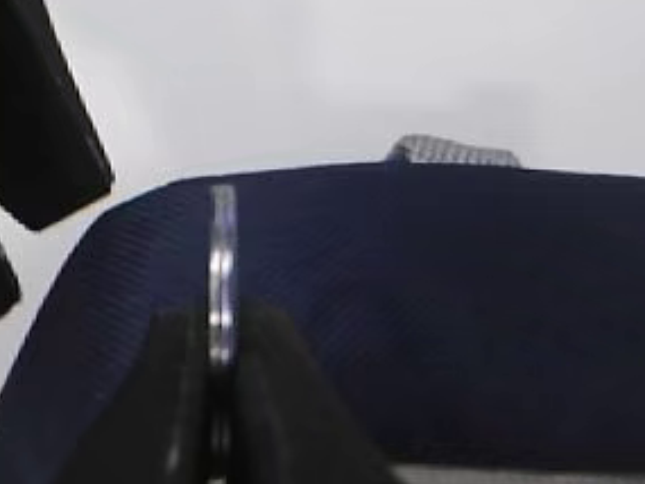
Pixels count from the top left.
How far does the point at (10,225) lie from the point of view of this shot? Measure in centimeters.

44.8 cm

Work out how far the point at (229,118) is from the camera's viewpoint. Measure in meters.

0.518 m

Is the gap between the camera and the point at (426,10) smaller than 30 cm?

No

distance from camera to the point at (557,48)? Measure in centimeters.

60.9 cm

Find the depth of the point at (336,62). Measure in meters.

0.564 m

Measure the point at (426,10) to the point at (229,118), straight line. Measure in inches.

6.1 in

